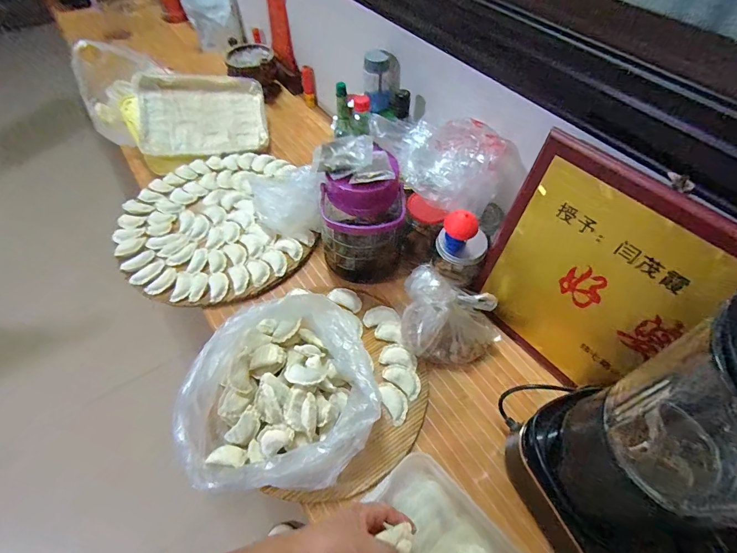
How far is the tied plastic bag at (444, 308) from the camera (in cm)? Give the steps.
Endpoints: (429, 264), (429, 361)
Physical size ≈ 16.4 cm
Size in pixels = 361 - 264 = 97 px
Focal length ≈ 370 px
Depth = focal length * physical size / size in pixels = 370 * 16.4 / 97 = 62.6 cm
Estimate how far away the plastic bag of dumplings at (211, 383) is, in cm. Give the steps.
Endpoints: (175, 401), (380, 399)
Physical size ≈ 30.8 cm
Size in pixels = sqrt((380 - 175)^2 + (401 - 399)^2) = 205 px
Depth = focal length * physical size / size in pixels = 370 * 30.8 / 205 = 55.6 cm
